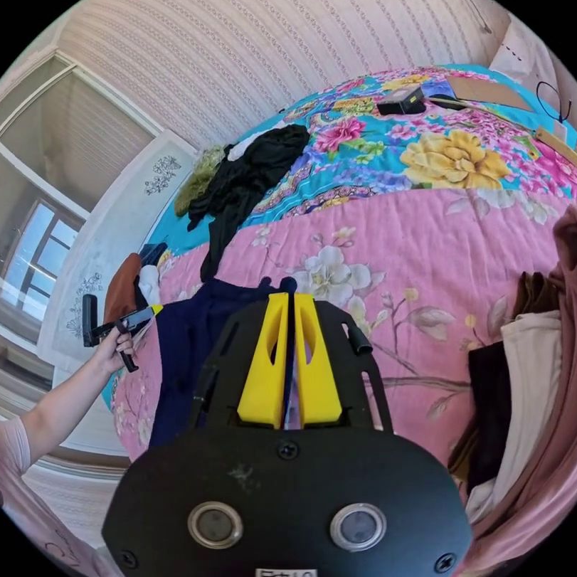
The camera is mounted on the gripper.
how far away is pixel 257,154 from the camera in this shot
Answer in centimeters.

Roughly 47.9 centimeters.

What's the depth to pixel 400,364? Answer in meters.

Roughly 0.184 meters.

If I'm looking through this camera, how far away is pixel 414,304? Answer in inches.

Roughly 7.9 inches.

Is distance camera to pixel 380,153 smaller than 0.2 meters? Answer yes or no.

No.

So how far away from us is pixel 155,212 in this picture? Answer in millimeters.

Roughly 1168 millimeters.

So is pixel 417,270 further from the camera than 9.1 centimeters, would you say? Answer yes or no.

Yes.

